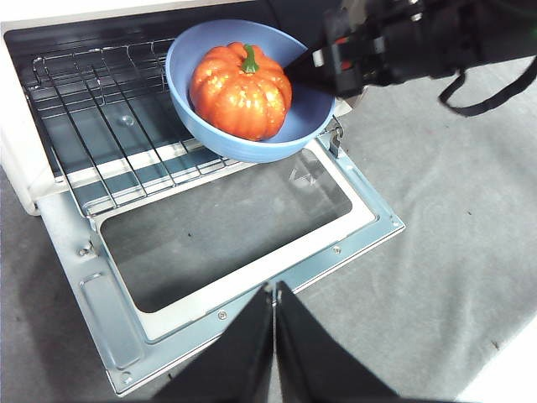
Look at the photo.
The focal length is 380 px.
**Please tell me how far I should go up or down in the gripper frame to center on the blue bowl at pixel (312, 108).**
Up by 3 cm

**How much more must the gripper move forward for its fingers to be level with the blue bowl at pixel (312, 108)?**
Roughly 24 cm

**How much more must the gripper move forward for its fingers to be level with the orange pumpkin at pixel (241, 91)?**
Roughly 20 cm

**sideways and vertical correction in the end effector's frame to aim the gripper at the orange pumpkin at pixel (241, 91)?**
Left by 3 cm, up by 5 cm

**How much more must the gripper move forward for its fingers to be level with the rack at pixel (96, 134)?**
Roughly 24 cm

